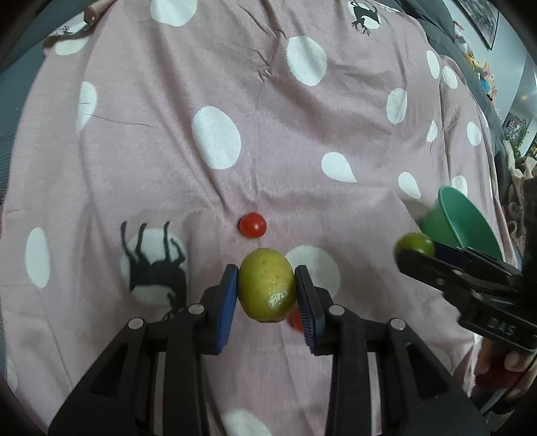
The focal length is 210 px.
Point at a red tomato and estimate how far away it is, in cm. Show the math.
Location: (252, 224)
Opposite edges: (241, 233), (264, 219)
Apparent size = √((264 − 241)² + (233 − 219)²) = 27 px
True size ≈ 3.0 cm
Distance from the camera = focal length × true size / apparent size = 210 × 3.0 / 27 = 23.3 cm
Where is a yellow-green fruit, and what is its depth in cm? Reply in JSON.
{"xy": [267, 291], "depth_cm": 10.0}
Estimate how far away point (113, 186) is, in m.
0.147
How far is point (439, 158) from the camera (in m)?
0.381
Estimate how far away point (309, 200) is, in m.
0.257
